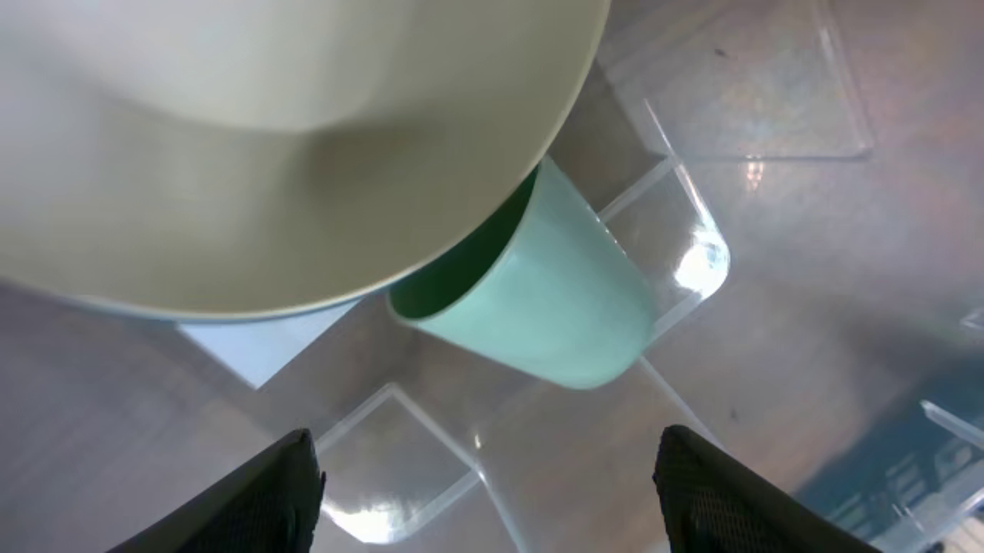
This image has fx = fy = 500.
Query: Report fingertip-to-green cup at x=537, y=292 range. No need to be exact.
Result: Around 7 cm
